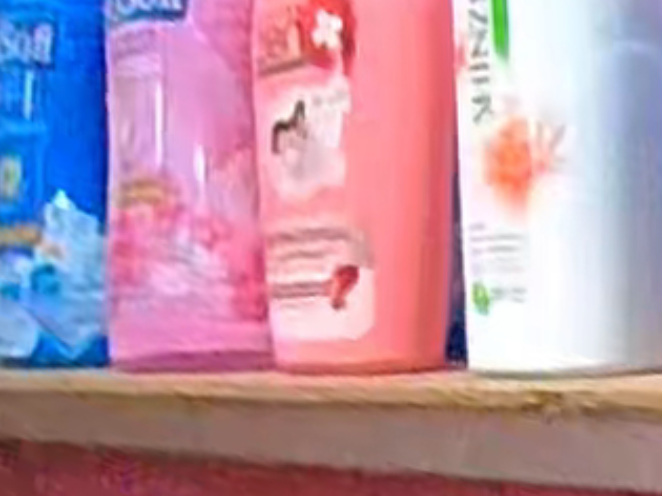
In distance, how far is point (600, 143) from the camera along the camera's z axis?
44.2 centimetres

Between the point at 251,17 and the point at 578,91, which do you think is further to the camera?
the point at 251,17

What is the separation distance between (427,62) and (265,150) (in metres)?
0.072

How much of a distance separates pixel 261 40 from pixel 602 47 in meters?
0.176

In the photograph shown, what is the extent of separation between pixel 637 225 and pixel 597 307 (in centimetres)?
2.8

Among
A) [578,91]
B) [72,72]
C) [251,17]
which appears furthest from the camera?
[72,72]

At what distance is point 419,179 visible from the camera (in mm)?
533

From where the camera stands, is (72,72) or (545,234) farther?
(72,72)

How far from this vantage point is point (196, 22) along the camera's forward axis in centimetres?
60.8

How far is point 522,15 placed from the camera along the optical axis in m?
0.453

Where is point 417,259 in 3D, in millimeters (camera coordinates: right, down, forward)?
(31, 4, 527)

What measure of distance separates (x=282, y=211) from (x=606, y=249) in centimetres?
14.7

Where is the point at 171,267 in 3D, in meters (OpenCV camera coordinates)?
(-0.064, 0.008, 0.611)

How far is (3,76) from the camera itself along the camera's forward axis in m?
0.761

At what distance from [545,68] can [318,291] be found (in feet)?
0.431

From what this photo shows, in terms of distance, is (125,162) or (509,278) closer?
(509,278)

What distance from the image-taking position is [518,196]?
17.80 inches

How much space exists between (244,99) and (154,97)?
1.88 inches

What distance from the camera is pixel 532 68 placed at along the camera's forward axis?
0.452 meters

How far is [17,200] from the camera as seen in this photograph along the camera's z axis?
0.721 meters

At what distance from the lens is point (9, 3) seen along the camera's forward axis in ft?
2.425

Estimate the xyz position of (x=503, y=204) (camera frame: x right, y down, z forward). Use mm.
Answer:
(53, -13, 456)

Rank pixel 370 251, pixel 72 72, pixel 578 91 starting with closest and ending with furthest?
pixel 578 91 → pixel 370 251 → pixel 72 72
